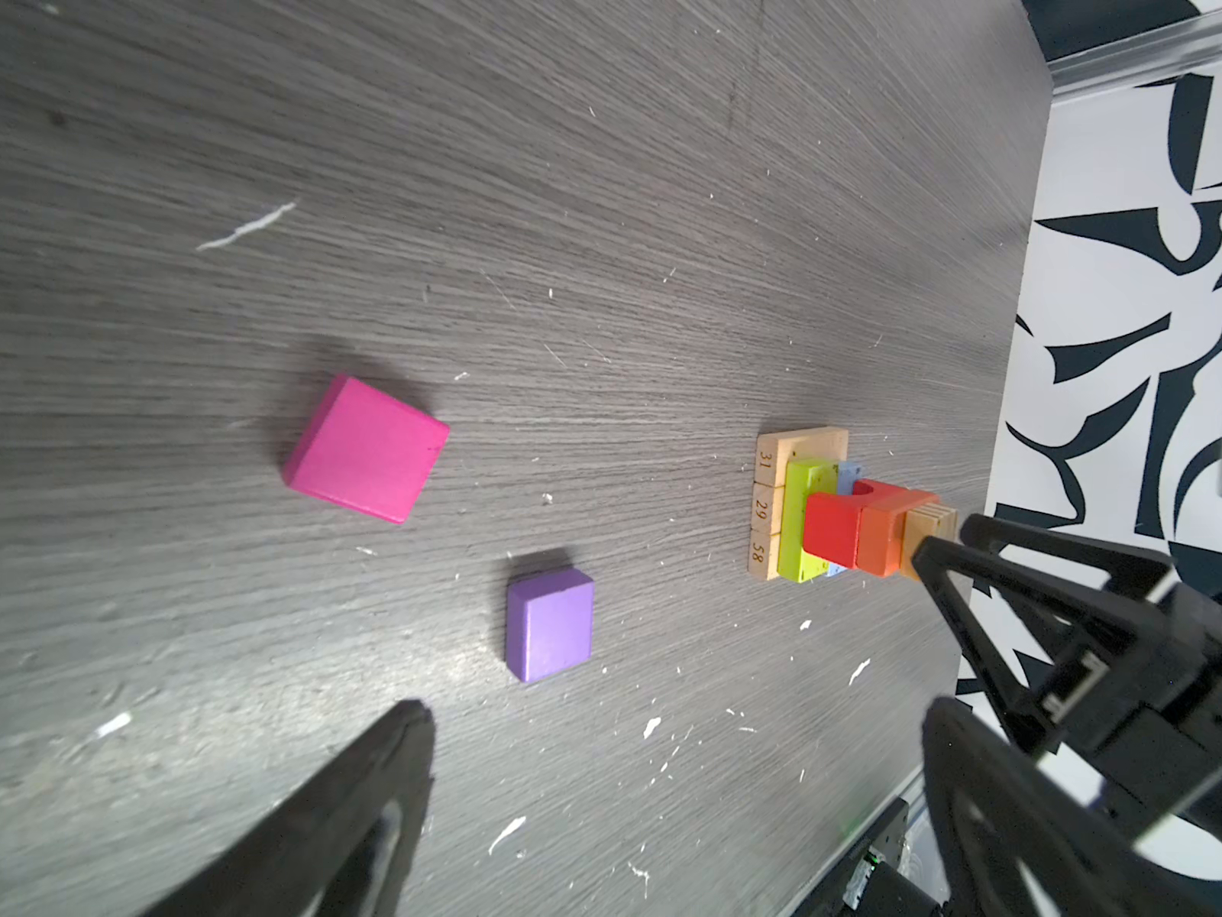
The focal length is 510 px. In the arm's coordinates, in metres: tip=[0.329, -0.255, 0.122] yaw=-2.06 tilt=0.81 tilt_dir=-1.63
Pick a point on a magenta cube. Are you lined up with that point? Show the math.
Magenta cube: pixel (363, 449)
Where the gripper would land if lowered vertically: (444, 565)
Offset right in the image ~ -0.024 m
Offset up in the image ~ 0.041 m
Image right, in the arm's axes = (cos(yaw), sin(yaw)) = (cos(-2.06), sin(-2.06)) = (-0.470, -0.883)
Image up, in the arm's axes = (-sin(yaw), cos(yaw)) = (0.883, -0.470)
Move = offset right * image right + offset up * image up = -0.024 * (-0.470, -0.883) + 0.041 * (0.883, -0.470) = (0.047, 0.002) m
Goal = tip + move = (0.329, -0.255) + (0.047, 0.002) = (0.376, -0.253) m
Distance to move = sqrt(0.047**2 + 0.002**2) = 0.047 m
Lined up (within 0.02 m)? 0.047 >= 0.02, so no
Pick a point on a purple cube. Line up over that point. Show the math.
Purple cube: pixel (551, 623)
Where the gripper would land if lowered vertically: (444, 565)
Offset right in the image ~ 0.029 m
Offset up in the image ~ -0.024 m
Image right, in the arm's axes = (cos(yaw), sin(yaw)) = (cos(-2.06), sin(-2.06)) = (-0.470, -0.883)
Image up, in the arm's axes = (-sin(yaw), cos(yaw)) = (0.883, -0.470)
Move = offset right * image right + offset up * image up = 0.029 * (-0.470, -0.883) + (-0.024) * (0.883, -0.470) = (-0.035, -0.014) m
Goal = tip + move = (0.329, -0.255) + (-0.035, -0.014) = (0.294, -0.269) m
Distance to move = sqrt((-0.035)**2 + (-0.014)**2) = 0.038 m
Already lined up (within 0.02 m)? 0.038 >= 0.02, so no
